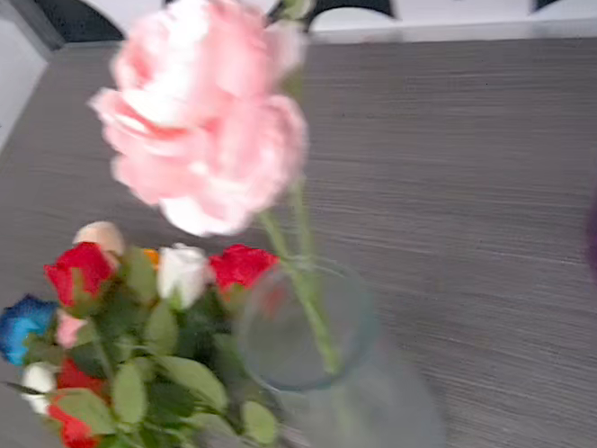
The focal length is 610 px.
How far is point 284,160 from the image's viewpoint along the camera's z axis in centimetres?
20.0

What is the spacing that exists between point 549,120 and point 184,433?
0.39 meters

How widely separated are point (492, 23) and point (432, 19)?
5.9 cm

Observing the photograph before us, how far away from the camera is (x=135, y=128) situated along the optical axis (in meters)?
0.19

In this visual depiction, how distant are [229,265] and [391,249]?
13.7 centimetres

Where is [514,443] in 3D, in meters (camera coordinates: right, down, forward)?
(0.137, 0.138, 0.436)

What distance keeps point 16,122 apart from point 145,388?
0.53 m

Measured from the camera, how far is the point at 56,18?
846 millimetres

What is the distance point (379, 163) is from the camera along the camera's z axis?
22.84 inches

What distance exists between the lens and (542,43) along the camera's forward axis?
59.1 cm

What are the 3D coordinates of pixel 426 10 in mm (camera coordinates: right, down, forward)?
(120, -201, 653)

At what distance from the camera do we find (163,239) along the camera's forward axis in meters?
0.62

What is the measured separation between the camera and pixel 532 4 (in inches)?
24.26

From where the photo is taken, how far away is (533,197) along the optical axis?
520mm

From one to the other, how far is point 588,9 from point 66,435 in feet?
1.89

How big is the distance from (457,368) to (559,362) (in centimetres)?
6.4

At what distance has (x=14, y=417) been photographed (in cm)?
56.5

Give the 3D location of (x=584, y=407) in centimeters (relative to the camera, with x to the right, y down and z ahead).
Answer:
(17.8, 11.2, 43.5)
